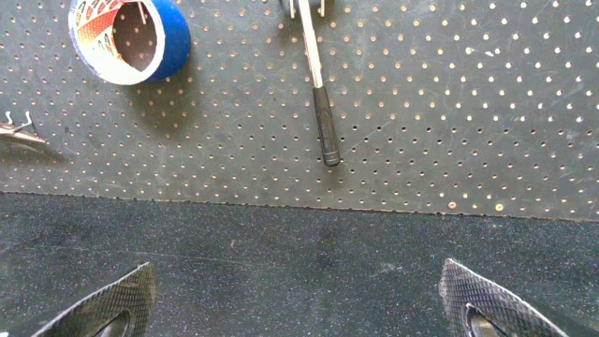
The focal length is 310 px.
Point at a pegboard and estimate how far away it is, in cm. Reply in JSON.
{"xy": [462, 78], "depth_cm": 29.4}
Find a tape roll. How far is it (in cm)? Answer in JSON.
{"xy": [94, 14], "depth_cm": 28.8}
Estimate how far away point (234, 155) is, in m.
0.38
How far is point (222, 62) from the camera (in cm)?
32.2
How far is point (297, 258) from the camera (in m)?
0.31
